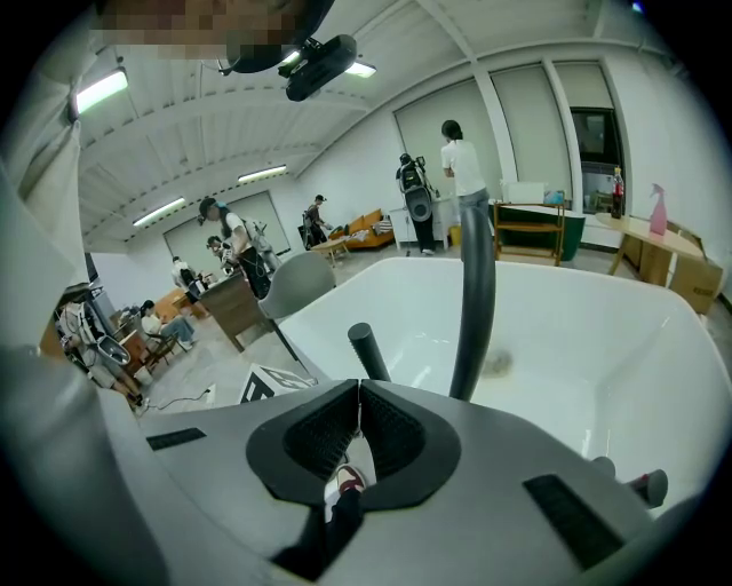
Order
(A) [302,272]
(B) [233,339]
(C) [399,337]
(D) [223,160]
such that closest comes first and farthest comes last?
(A) [302,272] < (C) [399,337] < (B) [233,339] < (D) [223,160]

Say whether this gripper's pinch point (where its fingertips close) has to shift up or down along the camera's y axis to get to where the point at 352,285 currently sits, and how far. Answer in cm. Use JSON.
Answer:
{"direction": "up", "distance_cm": 10.6}

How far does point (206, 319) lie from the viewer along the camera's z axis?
9.869 feet

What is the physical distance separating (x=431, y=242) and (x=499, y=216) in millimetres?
1009

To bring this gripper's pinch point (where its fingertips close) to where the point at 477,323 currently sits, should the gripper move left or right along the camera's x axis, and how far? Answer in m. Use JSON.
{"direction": "right", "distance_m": 0.087}

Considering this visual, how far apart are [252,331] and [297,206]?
4371 mm

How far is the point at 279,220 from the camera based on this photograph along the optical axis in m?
4.665

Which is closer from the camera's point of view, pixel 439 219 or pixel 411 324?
pixel 411 324

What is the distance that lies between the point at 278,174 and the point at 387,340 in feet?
18.782

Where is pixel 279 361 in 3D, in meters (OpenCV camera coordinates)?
(-0.739, 0.570, 1.377)

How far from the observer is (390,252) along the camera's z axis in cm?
314.0

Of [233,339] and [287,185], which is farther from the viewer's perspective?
[287,185]

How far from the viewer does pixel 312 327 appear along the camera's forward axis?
74.0 cm

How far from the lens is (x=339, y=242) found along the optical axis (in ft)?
10.606

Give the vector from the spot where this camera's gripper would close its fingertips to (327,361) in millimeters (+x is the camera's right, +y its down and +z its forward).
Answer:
(-108, 152, 412)

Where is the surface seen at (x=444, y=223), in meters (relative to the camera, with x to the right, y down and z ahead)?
(1.214, -1.096, 2.398)

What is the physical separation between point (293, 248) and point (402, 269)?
493.0 cm

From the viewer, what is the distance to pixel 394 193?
10.402 feet

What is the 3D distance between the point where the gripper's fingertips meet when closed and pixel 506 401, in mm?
735

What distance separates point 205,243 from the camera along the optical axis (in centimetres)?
361.8

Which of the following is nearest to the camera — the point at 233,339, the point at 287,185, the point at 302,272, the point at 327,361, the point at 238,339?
the point at 327,361

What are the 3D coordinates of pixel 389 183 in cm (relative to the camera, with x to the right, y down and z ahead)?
(49.9, -224.3, 310.9)

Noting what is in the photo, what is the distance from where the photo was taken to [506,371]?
0.572m

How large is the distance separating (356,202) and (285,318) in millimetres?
3797

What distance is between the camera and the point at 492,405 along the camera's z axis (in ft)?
1.605

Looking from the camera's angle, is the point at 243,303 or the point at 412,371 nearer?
the point at 412,371

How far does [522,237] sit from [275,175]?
233.60 inches
